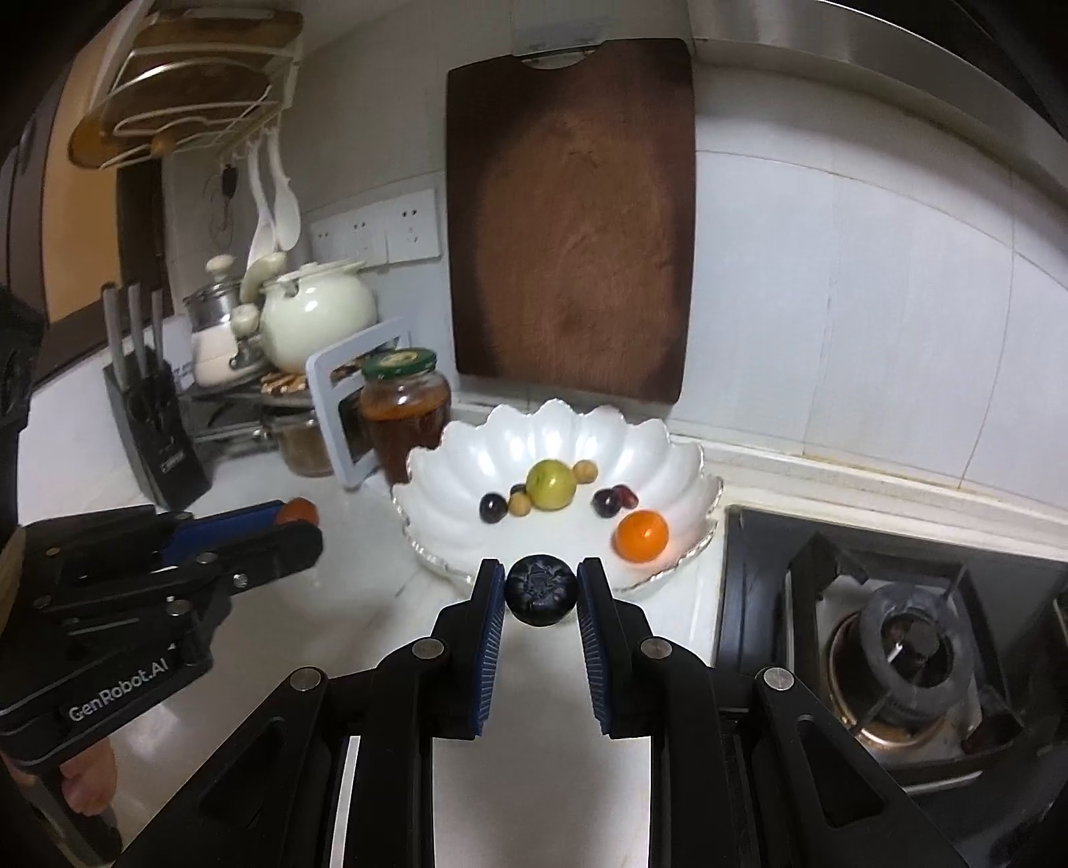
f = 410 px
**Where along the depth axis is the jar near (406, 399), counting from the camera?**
About 39.7 cm.

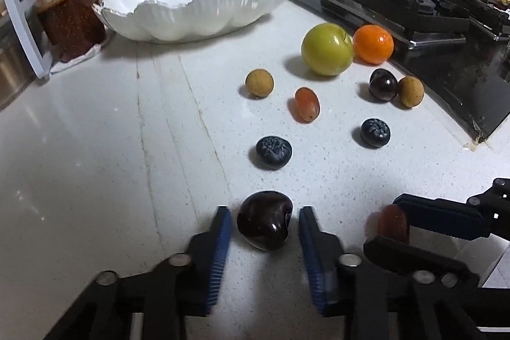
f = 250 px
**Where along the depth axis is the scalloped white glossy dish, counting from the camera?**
About 19.7 cm.

